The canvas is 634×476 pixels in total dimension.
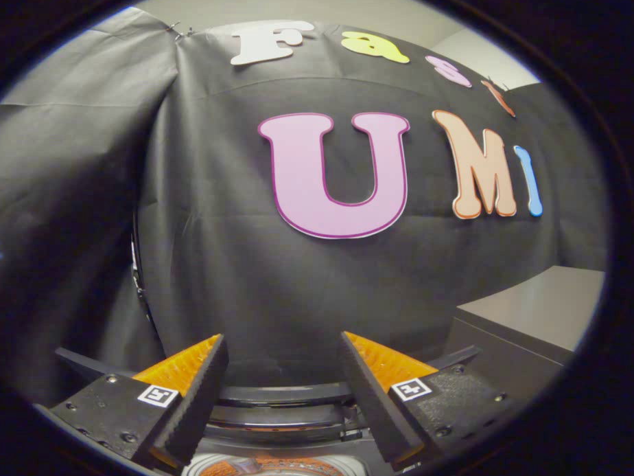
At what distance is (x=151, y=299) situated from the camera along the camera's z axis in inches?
13.59

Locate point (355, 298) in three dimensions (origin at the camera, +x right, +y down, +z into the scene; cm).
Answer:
(7.3, 12.4, 39.2)

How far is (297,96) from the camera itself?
385 millimetres

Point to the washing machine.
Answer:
[280, 466]

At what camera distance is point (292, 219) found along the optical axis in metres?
0.38

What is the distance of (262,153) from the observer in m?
0.38

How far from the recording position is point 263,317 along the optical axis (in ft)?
1.23

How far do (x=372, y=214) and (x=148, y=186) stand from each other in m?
0.43

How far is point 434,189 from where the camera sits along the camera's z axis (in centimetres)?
40.1

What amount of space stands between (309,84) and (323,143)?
0.612 ft

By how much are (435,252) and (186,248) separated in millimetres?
476

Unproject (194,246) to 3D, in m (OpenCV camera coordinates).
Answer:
(-0.222, 0.016, 0.366)

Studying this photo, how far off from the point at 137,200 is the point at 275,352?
17.22 inches

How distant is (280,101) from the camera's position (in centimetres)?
38.3

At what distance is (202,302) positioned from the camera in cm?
36.1
